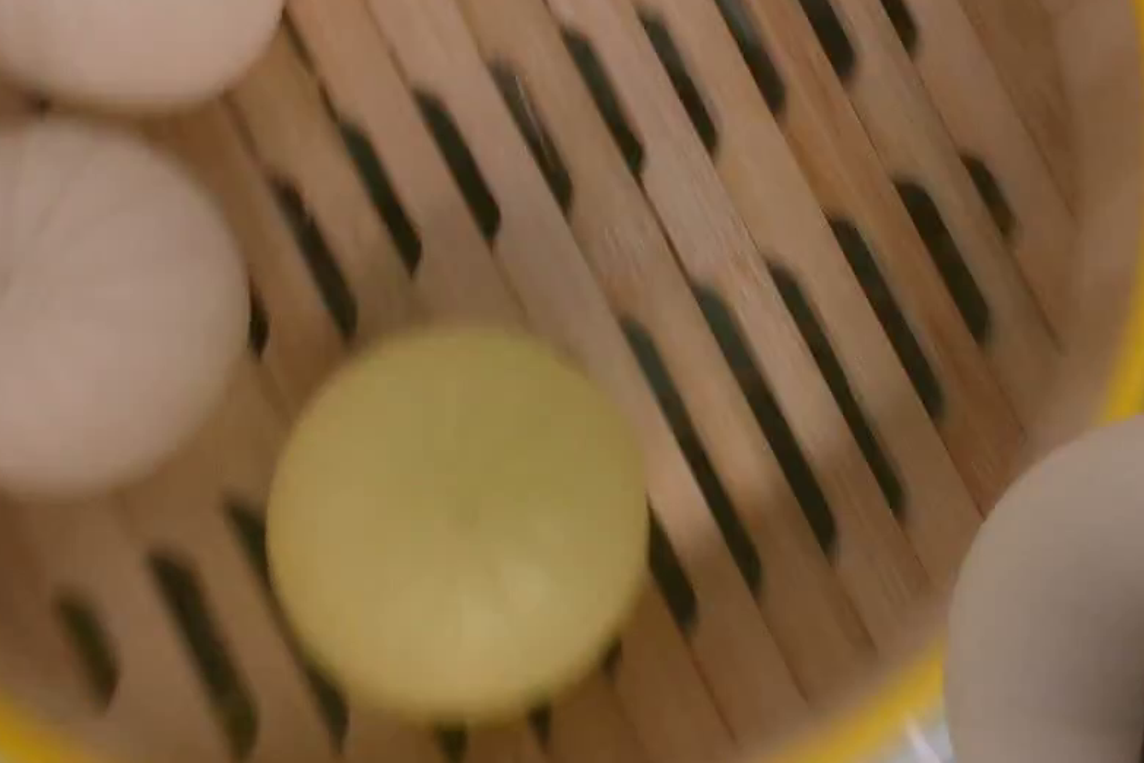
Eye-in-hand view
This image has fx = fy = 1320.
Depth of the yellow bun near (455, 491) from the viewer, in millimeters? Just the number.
179
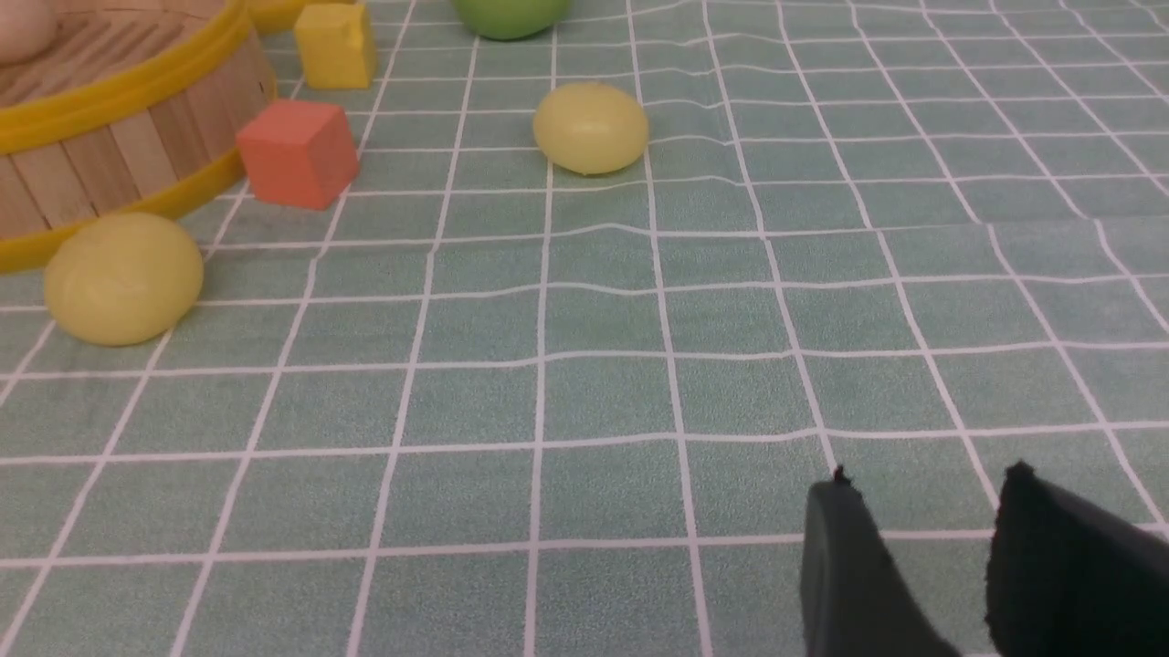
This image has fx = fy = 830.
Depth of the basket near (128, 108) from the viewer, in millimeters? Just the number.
370
